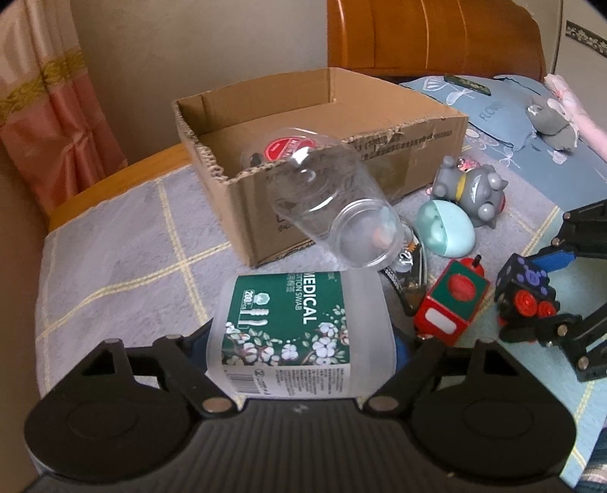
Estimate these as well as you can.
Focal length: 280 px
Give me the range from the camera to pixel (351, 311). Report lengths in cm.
11.9 centimeters
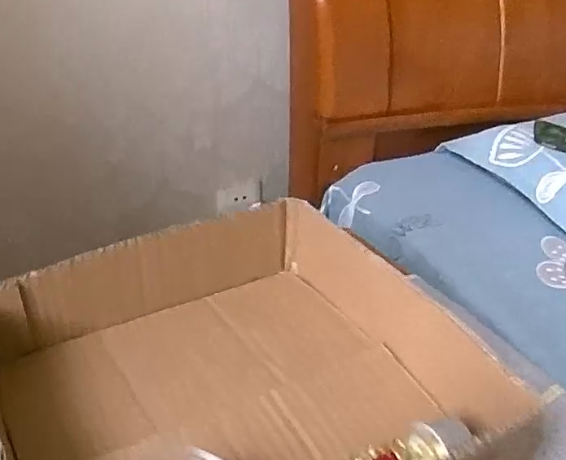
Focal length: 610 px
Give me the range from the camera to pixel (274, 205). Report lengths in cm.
45.2 centimeters
